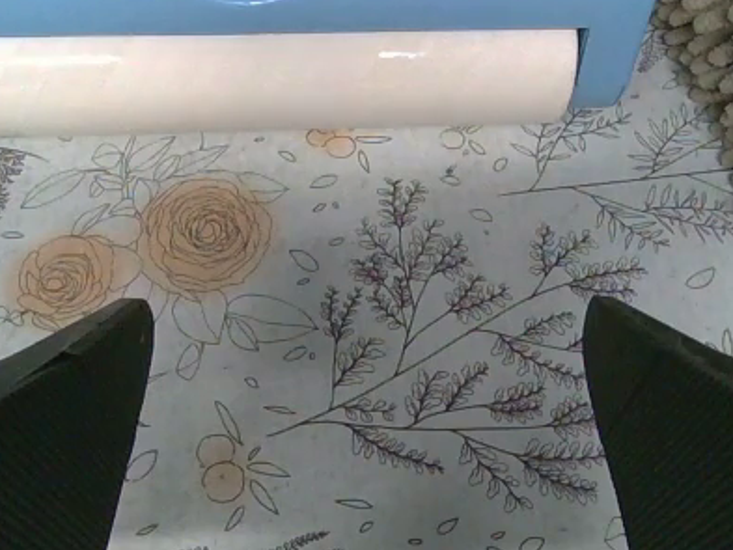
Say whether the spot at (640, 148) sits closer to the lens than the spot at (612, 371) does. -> No.
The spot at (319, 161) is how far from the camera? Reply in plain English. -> The distance from the camera to the spot at (319, 161) is 228 millimeters.
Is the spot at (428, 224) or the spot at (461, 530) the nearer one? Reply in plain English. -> Between the spot at (428, 224) and the spot at (461, 530), the one more in the foreground is the spot at (461, 530).
